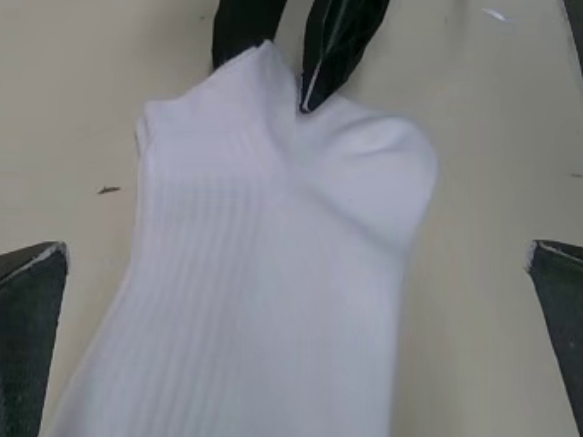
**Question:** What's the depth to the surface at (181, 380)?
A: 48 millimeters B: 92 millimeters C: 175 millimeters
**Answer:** C

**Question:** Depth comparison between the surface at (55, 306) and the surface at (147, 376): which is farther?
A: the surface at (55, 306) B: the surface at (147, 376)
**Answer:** B

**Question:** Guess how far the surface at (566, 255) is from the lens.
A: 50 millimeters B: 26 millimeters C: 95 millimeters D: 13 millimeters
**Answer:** C

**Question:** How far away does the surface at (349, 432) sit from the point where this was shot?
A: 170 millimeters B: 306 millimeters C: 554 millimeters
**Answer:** A

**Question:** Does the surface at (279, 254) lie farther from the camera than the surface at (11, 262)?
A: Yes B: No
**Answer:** A

